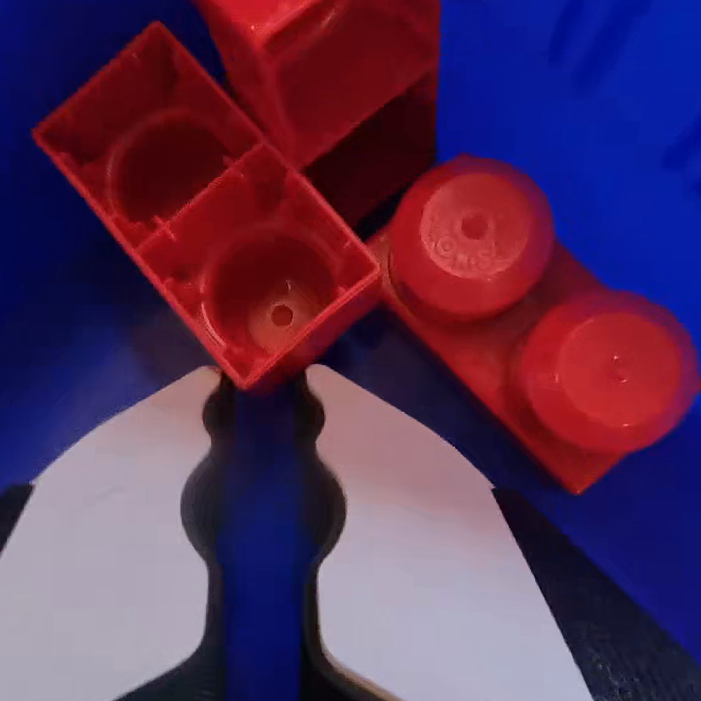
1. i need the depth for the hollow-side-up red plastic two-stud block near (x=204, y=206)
11.0 cm
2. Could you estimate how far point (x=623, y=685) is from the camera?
7.0 cm
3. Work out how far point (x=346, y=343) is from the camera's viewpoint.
15.8 cm
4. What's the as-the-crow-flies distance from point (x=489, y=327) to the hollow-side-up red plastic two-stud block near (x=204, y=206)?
6.0 cm
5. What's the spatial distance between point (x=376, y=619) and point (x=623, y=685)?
2.5 cm
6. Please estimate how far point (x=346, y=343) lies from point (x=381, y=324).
0.9 cm
